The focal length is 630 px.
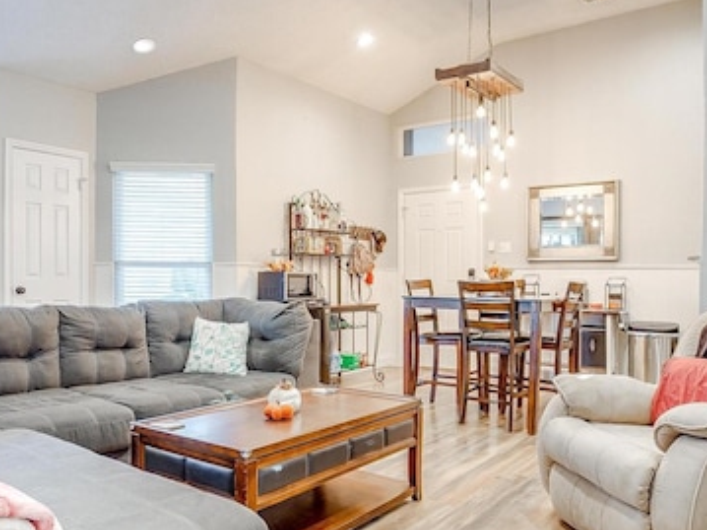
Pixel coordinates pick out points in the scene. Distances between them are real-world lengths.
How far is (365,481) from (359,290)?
4.14 meters

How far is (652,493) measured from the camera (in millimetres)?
2234

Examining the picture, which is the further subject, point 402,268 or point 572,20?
point 402,268

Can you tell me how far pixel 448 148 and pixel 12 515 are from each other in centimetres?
676

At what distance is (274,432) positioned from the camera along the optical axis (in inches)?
95.7

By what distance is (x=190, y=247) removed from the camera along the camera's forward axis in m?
5.78

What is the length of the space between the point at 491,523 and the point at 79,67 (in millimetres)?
4691

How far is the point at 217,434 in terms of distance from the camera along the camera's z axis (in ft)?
7.80

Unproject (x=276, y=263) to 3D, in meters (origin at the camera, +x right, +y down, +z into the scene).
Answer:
(-0.73, -0.02, 5.73)

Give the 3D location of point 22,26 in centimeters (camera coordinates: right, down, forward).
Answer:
(-239, -172, 432)

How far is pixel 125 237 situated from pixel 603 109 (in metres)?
4.81

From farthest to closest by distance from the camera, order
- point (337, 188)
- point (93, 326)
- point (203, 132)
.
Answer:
point (337, 188) > point (203, 132) > point (93, 326)

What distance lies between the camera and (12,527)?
1179mm

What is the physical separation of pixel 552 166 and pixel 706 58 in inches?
125

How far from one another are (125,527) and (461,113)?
6535mm

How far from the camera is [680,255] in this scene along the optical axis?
6.02 metres

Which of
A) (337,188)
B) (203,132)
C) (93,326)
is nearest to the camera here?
(93,326)

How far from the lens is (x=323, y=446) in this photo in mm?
2524

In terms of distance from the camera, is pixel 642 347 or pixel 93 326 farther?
pixel 642 347

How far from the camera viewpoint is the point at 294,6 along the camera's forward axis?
5045 millimetres

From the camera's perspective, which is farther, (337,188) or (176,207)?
(337,188)

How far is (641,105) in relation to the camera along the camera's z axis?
6.26 metres

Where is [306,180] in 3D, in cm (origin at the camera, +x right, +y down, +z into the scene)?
(-51, -88, 648)
